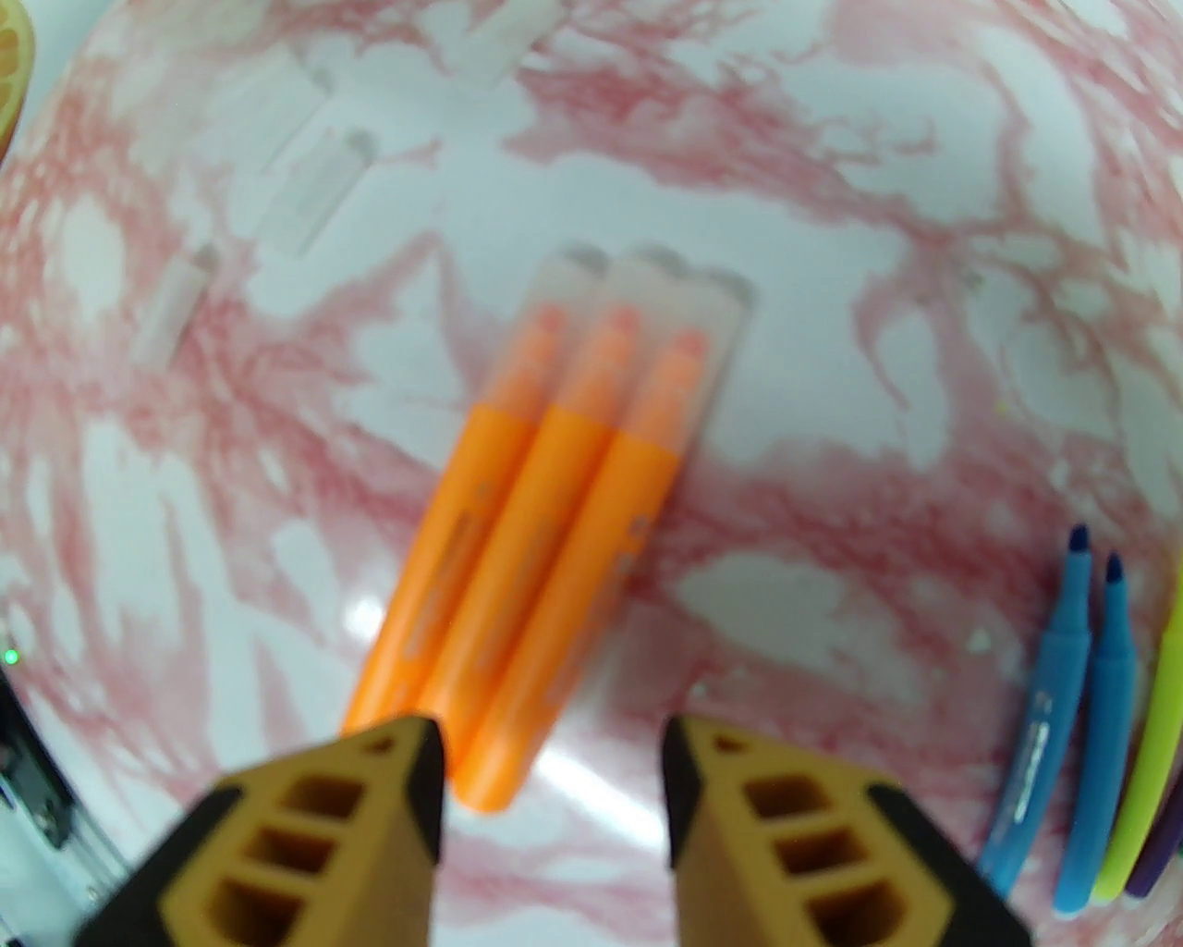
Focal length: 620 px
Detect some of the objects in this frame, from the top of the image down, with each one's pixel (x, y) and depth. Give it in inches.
1. clear plastic cap: [631, 312], 5.4 in
2. clear plastic cap: [689, 359], 5.1 in
3. clear plastic cap: [522, 381], 5.3 in
4. orange highlighter: [571, 441], 5.0 in
5. orange highlighter: [491, 448], 5.1 in
6. orange highlighter: [570, 615], 4.8 in

